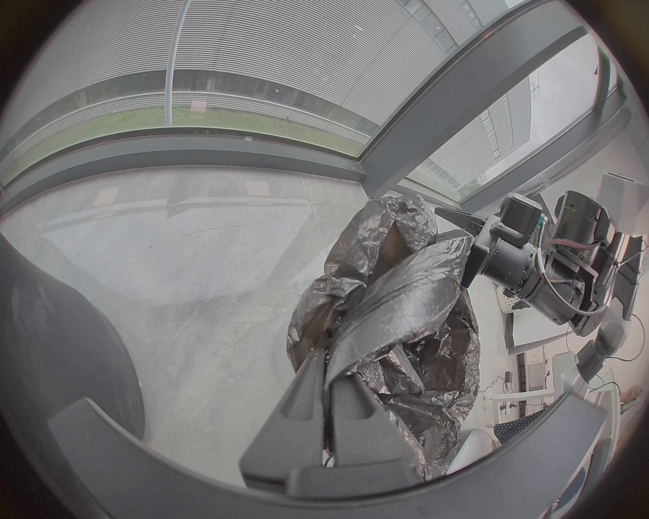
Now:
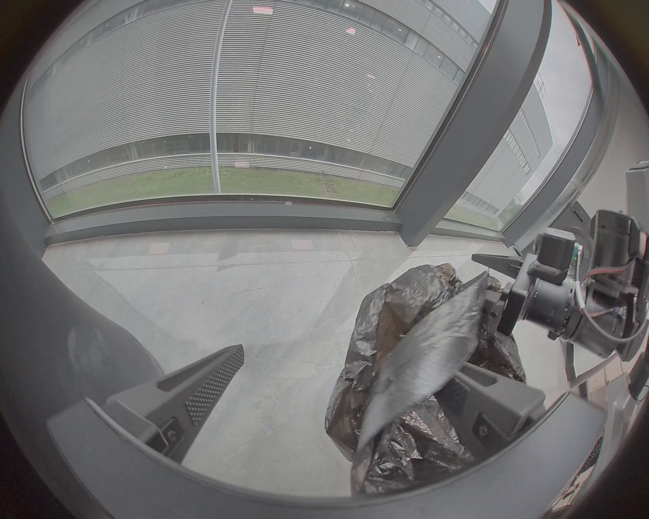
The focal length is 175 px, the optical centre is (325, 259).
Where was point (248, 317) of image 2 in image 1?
[201, 260]
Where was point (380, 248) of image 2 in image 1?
[341, 196]
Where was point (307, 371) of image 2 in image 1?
[264, 314]
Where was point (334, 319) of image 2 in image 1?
[291, 261]
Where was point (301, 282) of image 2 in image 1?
[258, 223]
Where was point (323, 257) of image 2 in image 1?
[283, 199]
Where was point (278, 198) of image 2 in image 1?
[236, 132]
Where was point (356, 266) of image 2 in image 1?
[316, 210]
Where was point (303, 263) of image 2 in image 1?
[260, 203]
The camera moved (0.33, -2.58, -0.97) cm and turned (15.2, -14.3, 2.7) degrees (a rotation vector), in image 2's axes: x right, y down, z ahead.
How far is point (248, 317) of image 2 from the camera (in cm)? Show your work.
In image 1: (201, 260)
Lens distortion: too large to triangulate
Depth: about 31.3 cm
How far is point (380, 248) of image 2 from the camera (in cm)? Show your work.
In image 1: (341, 196)
Lens distortion: small
With the camera's turn undone = (341, 196) rotated by (-15.2, 14.3, -2.7) degrees = (383, 242)
Disparity in y = 242 - 248 = -6 px, too small to triangulate
Depth: about 51.5 cm
